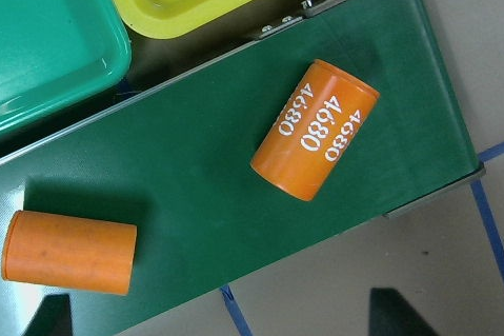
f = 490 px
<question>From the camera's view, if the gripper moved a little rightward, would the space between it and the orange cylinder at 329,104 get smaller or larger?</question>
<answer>smaller</answer>
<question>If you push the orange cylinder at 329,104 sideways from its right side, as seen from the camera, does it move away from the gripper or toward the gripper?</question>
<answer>toward the gripper</answer>
